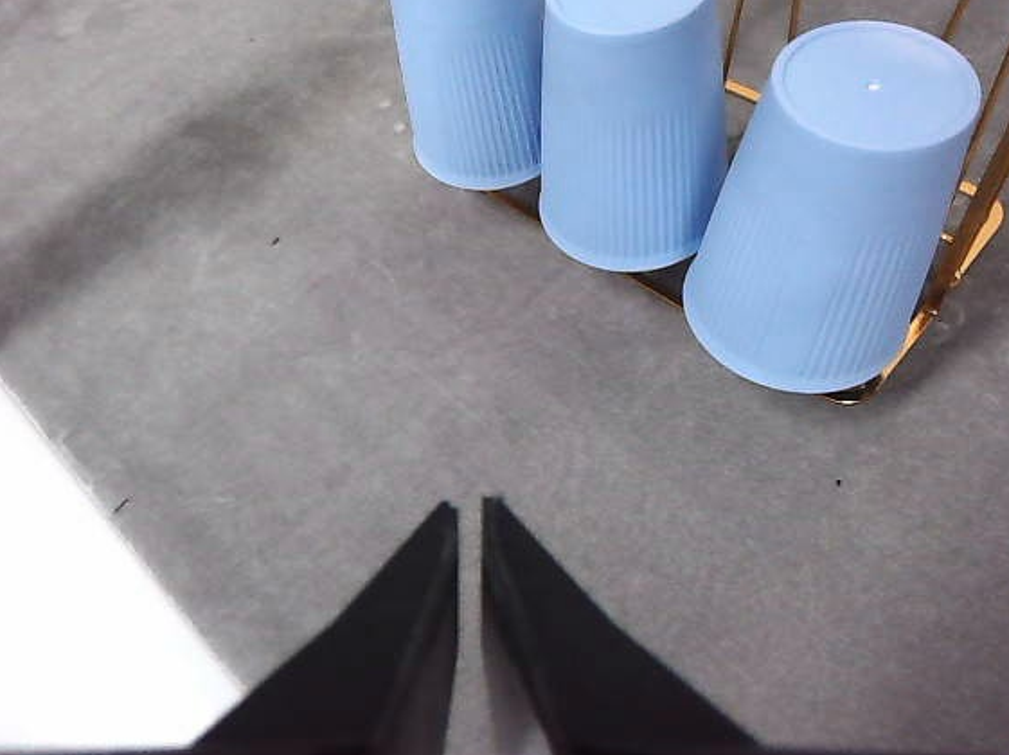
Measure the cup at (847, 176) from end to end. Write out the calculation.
True size ≈ 12.3 cm
Opposite edges: (765, 383), (907, 27)
Apparent size = √((907 − 765)² + (383 − 27)²) = 383 px
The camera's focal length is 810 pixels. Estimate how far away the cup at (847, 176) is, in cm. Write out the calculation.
Distance from the camera = focal length × true size / apparent size = 810 × 12.3 / 383 = 26.0 cm
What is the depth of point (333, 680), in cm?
7.5
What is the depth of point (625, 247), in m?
0.319
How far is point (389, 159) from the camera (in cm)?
46.1
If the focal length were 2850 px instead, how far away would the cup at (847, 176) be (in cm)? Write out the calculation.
Distance from the camera = focal length × true size / apparent size = 2850 × 12.3 / 383 = 91.5 cm
